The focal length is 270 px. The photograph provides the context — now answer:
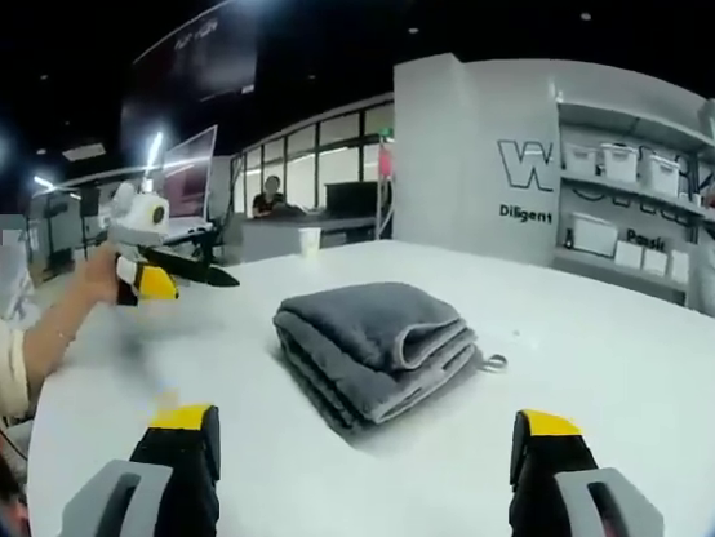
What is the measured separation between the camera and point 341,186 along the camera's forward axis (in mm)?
3854

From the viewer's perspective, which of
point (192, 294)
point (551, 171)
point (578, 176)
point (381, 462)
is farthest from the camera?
point (551, 171)

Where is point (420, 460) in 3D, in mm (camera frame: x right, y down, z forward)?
(46, 139, 160)

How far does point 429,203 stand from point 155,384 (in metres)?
2.766

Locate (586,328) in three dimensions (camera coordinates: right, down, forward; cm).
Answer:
(40.3, 9.6, 34.6)

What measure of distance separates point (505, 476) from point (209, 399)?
266 millimetres

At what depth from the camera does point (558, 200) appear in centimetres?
145.1

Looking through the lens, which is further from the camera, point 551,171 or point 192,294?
point 551,171

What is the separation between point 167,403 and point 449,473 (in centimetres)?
26.0

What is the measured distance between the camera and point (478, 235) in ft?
8.099

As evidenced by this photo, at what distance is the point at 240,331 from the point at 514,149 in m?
2.643

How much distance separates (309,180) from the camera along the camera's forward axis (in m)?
4.570

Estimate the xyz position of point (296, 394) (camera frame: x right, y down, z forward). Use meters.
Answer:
(-0.059, 0.119, 0.236)

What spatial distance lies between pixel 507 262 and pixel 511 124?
201.0cm

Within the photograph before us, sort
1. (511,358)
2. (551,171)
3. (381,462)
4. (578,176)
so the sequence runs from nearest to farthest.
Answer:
(381,462) < (511,358) < (578,176) < (551,171)

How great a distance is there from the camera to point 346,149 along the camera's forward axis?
3938 mm

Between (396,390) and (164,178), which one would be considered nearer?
(396,390)

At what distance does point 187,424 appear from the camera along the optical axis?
7.7 cm

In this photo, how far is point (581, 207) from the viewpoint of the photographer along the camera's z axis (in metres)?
1.735

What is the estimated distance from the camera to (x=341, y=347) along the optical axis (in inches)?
9.48

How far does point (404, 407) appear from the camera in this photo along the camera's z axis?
186 millimetres

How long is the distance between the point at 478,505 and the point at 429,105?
304.6cm
